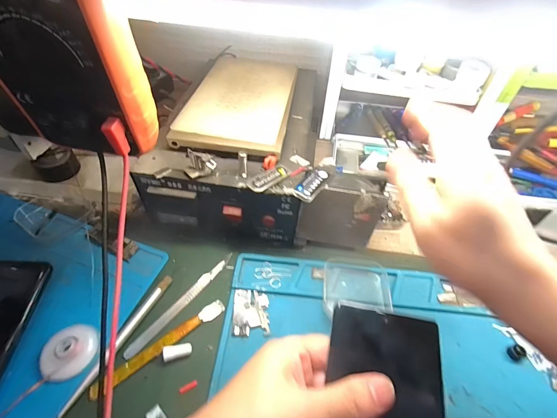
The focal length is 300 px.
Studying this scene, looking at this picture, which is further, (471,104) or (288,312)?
(471,104)

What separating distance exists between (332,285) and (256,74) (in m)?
0.270

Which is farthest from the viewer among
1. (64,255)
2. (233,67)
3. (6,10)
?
(233,67)

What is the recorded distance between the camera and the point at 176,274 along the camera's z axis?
1.017 feet

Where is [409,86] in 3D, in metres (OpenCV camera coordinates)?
(0.176, -0.164, 0.405)

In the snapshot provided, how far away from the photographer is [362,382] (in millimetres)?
187

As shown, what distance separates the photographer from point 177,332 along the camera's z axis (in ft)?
0.893

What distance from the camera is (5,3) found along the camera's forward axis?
0.148 m

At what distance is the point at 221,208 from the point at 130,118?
0.407 ft

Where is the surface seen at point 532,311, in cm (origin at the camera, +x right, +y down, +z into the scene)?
(13.0, 5.2, 15.4)

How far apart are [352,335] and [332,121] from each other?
1.049 feet

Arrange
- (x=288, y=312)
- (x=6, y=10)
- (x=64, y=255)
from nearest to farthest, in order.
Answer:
(x=6, y=10) < (x=288, y=312) < (x=64, y=255)

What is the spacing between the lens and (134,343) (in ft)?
0.863

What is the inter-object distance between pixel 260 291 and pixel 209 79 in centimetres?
25.5

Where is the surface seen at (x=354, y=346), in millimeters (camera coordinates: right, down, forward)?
(52, 94, 208)

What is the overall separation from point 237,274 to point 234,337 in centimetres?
6.2

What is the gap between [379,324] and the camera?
0.214 metres

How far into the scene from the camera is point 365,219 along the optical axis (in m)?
0.327

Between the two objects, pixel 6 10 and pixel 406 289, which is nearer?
pixel 6 10

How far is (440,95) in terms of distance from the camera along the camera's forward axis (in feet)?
1.338

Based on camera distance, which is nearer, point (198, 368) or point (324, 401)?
point (324, 401)

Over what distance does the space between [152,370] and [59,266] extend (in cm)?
14.4

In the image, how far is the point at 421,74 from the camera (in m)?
0.401
